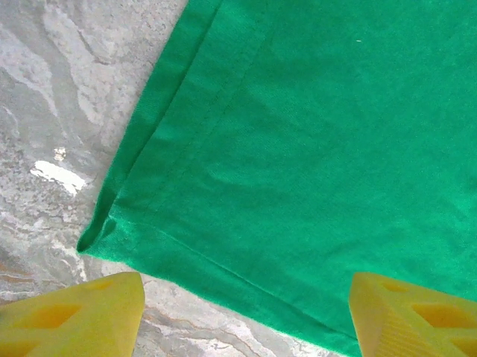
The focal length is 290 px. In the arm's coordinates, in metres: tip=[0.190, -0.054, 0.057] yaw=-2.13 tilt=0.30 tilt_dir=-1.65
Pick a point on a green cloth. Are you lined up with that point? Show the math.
Green cloth: at (297, 155)
Where the gripper would land: (220, 226)
Error right in the image ≈ 0.036 m
Error up in the image ≈ 0.031 m
Image right, in the arm's axes = (cos(yaw), sin(yaw)) = (cos(-2.13), sin(-2.13)) = (-0.531, -0.848)
Image up, in the arm's axes = (-sin(yaw), cos(yaw)) = (0.848, -0.531)
Move = error right · image right + error up · image up = 0.036 · (-0.531, -0.848) + 0.031 · (0.848, -0.531) = (0.007, -0.047) m
Target = tip + move = (0.190, -0.054) + (0.007, -0.047) = (0.197, -0.101) m
Length of the move = √(0.007² + (-0.047)²) = 0.048 m
Lined up (within 0.02 m)? 0.048 ≥ 0.02, so no
